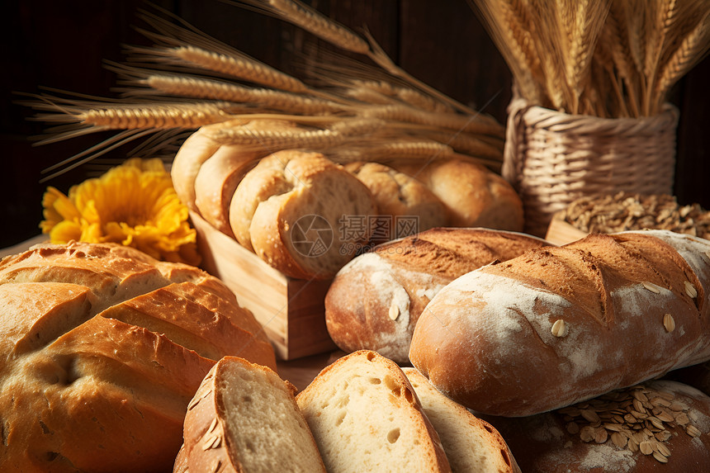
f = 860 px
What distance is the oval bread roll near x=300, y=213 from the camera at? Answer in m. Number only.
0.608
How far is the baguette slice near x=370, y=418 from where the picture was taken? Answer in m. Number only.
0.476
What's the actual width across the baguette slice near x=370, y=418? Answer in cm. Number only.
9.0
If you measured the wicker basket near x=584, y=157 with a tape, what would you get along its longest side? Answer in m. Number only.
0.143
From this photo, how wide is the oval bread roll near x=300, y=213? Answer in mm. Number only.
102
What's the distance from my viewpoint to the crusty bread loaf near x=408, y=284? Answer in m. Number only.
0.580
